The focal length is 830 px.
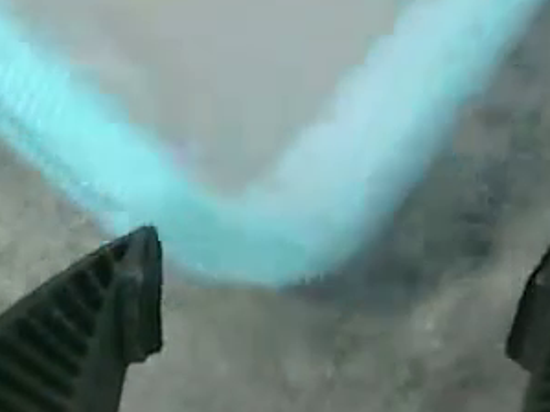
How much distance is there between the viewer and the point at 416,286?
0.20m

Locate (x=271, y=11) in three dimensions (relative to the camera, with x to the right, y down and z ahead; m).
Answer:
(-0.001, -0.042, 0.177)

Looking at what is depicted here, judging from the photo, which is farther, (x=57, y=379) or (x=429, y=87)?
(x=429, y=87)

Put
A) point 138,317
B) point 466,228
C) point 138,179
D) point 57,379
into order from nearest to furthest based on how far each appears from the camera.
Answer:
point 57,379 < point 138,317 < point 138,179 < point 466,228

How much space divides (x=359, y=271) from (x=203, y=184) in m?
0.04

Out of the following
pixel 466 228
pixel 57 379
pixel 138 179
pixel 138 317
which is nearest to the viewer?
pixel 57 379

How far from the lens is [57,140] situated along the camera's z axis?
0.561ft

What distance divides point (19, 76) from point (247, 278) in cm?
6.6

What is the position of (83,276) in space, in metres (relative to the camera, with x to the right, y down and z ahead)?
(-0.027, 0.010, 0.116)

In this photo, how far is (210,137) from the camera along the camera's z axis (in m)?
0.18

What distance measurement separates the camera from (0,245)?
173 mm

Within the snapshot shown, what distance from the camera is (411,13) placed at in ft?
0.61

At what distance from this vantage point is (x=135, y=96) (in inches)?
6.84

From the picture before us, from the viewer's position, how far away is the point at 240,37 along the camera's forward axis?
0.18m

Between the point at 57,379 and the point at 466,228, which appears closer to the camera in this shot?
the point at 57,379

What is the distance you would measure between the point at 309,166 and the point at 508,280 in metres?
0.06

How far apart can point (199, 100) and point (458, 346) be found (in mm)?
84

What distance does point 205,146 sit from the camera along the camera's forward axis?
0.590 ft

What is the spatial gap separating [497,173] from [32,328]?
0.410 ft

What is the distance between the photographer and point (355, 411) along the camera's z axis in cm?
19.9

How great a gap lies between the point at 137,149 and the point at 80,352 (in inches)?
3.02

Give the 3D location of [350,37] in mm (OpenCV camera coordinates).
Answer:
(17, -37, 183)

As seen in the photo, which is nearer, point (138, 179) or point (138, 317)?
point (138, 317)
